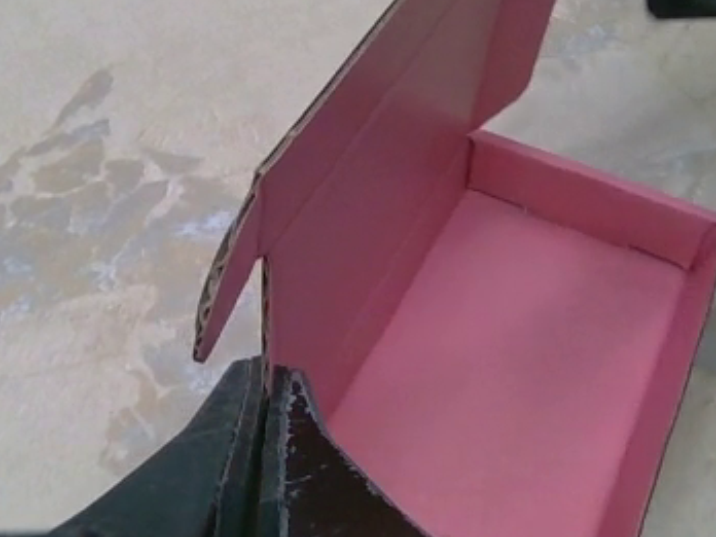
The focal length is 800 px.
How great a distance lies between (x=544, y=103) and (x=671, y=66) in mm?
53

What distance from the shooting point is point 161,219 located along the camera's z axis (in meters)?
0.280

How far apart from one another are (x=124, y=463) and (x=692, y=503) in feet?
0.518

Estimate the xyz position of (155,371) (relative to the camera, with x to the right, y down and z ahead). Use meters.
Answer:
(-0.063, 0.032, 0.247)

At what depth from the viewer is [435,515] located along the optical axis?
0.711 ft

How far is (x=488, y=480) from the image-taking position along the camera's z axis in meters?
0.221

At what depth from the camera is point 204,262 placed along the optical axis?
0.881 ft

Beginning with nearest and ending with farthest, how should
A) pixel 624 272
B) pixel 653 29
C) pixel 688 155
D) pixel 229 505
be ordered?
pixel 229 505 → pixel 624 272 → pixel 688 155 → pixel 653 29

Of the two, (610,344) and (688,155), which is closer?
(610,344)

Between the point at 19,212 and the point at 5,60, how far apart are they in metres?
0.086

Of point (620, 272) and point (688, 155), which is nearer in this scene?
point (620, 272)

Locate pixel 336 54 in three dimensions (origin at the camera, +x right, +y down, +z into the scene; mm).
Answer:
(-9, -86, 321)

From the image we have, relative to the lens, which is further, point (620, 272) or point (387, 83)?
point (620, 272)

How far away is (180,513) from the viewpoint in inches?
3.19

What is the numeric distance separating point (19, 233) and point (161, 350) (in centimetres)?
7.6

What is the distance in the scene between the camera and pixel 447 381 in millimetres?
236

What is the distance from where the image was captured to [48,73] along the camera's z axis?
0.324 meters

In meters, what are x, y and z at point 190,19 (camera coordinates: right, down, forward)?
(-0.072, -0.107, 0.338)

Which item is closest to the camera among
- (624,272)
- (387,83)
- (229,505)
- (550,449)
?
(229,505)

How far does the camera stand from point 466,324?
9.69 inches

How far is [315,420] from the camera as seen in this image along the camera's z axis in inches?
4.48

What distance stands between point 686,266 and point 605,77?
3.57 inches

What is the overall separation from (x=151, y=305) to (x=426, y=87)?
4.80 inches
